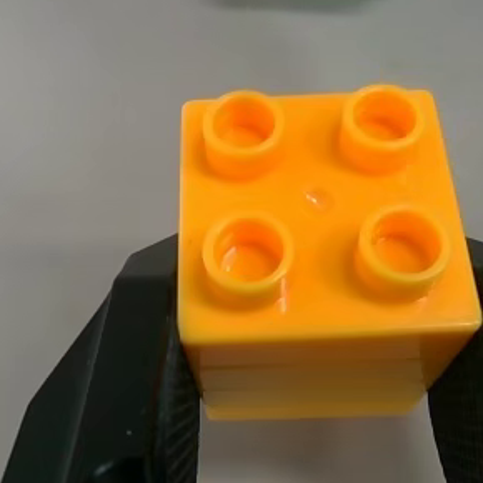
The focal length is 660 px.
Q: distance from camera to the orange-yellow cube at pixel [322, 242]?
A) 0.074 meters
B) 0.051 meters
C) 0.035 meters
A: A
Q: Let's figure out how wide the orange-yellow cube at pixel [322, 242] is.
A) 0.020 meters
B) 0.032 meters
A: B
